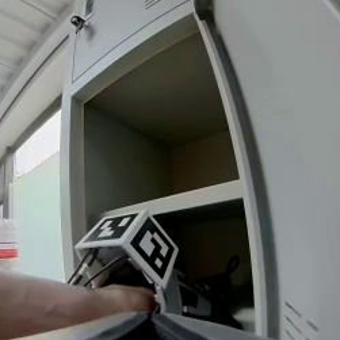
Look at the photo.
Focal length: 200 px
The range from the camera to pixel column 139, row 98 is 0.394 meters.
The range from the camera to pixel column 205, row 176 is 0.624 meters.
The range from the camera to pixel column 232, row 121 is 0.184 meters.
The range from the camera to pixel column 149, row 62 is 0.307 meters.
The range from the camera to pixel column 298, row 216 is 0.112 meters.
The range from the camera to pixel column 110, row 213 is 0.309 meters.
